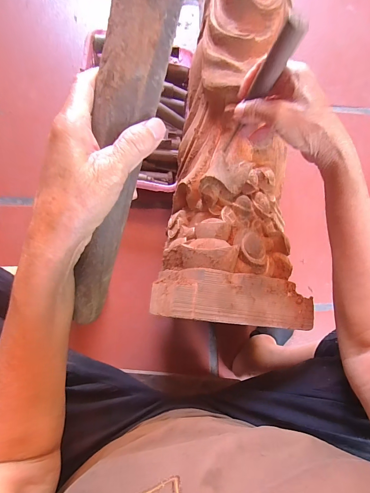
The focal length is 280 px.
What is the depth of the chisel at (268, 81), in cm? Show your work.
Endpoints: (302, 16), (224, 153)
True size ≈ 18.1 cm
Size in pixels = √((302 - 224)² + (153 - 16)²) = 158 px
Distance from the camera = focal length × true size / size in pixels = 280 × 18.1 / 158 = 32.1 cm
